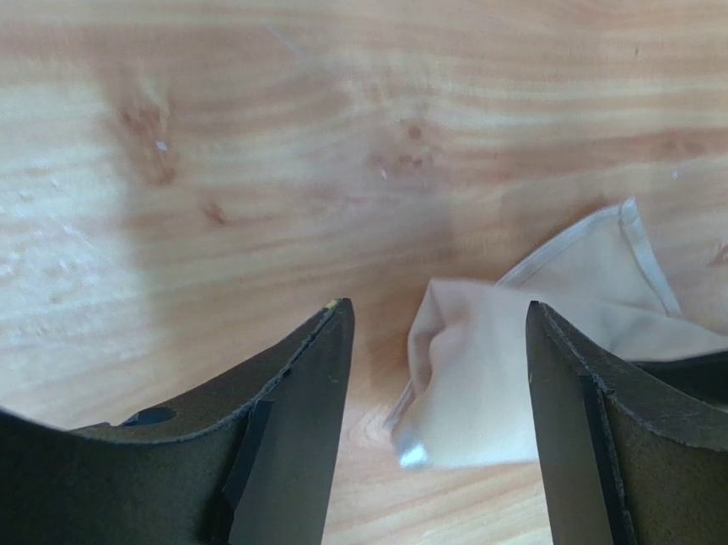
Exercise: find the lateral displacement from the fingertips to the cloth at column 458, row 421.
0.7 cm to the right.
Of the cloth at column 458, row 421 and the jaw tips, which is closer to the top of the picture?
The jaw tips.
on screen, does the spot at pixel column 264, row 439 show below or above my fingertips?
Below.
